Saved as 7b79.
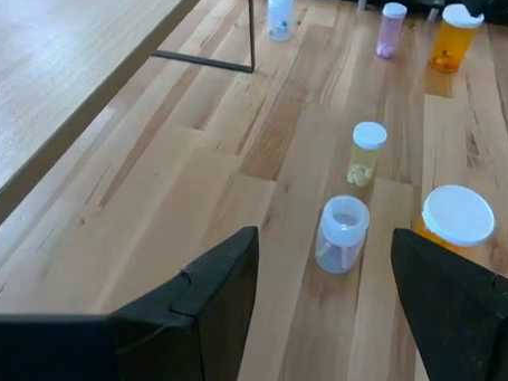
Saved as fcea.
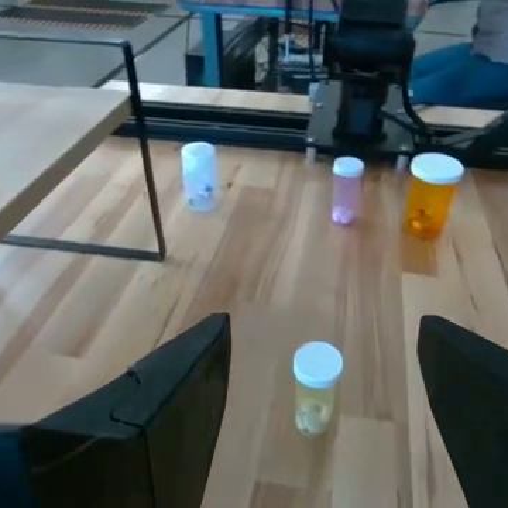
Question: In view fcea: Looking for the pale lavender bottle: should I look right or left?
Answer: right

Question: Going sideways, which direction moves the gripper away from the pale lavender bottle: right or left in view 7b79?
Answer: left

